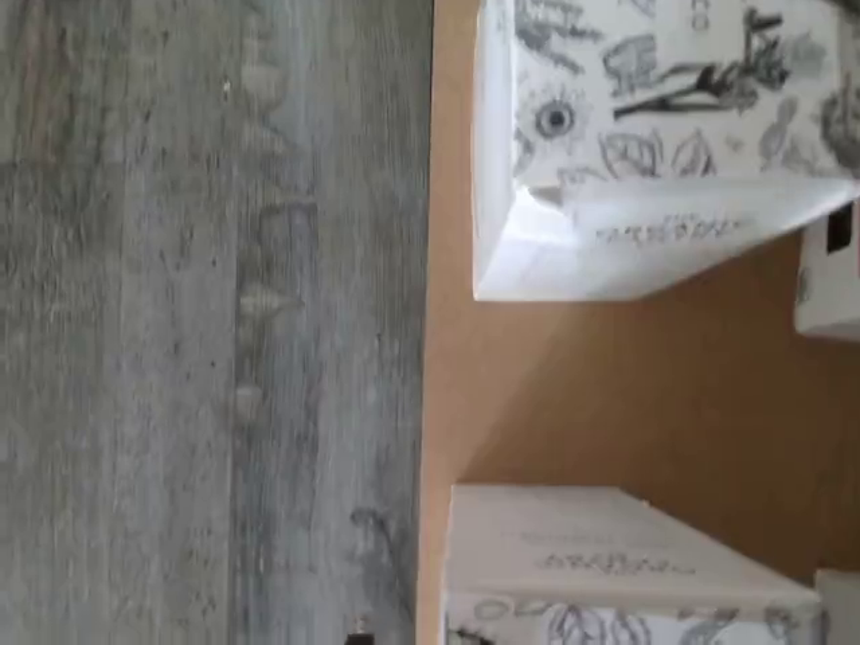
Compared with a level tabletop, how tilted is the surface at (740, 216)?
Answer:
82 deg
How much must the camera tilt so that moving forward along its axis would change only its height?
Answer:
5 deg
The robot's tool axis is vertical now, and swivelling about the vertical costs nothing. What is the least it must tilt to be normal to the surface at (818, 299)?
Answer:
89 deg
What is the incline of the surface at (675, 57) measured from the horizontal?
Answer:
6 deg
